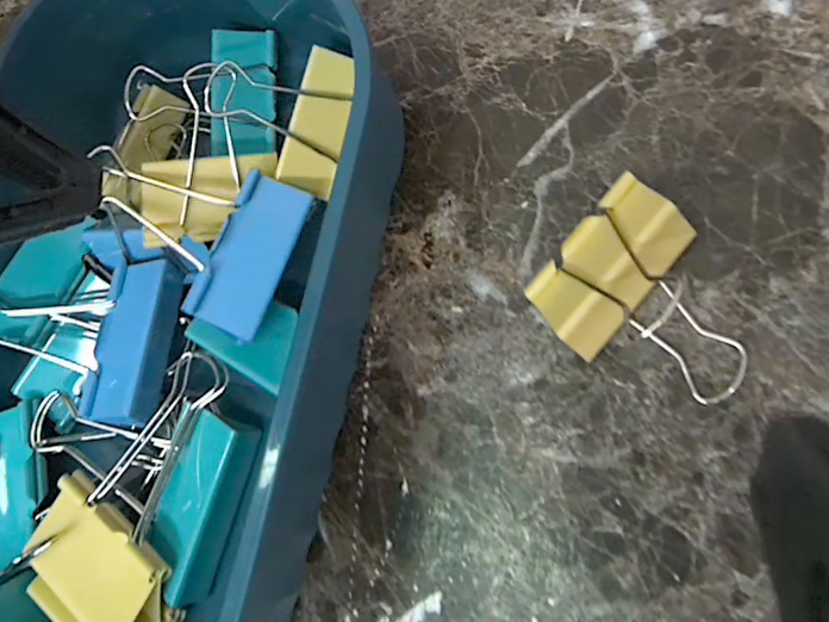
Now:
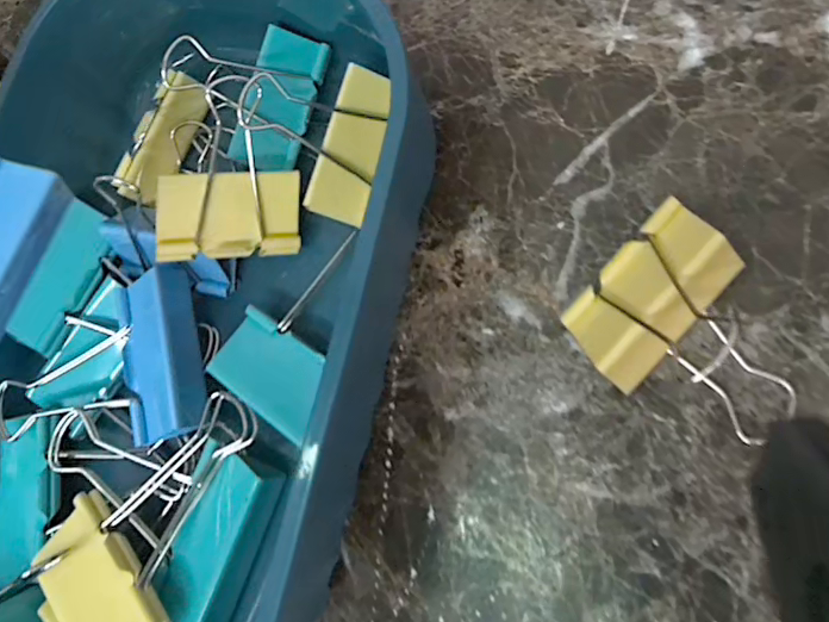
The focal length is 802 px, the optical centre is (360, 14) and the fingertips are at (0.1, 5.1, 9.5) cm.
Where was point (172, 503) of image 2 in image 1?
[154, 471]
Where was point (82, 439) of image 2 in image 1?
[66, 420]
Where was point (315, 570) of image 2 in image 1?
[292, 543]
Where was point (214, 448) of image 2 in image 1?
[189, 405]
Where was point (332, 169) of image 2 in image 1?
[299, 149]
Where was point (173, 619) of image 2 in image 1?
[169, 565]
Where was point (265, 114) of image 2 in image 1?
[237, 104]
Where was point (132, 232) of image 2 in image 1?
[118, 233]
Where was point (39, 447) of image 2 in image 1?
[23, 433]
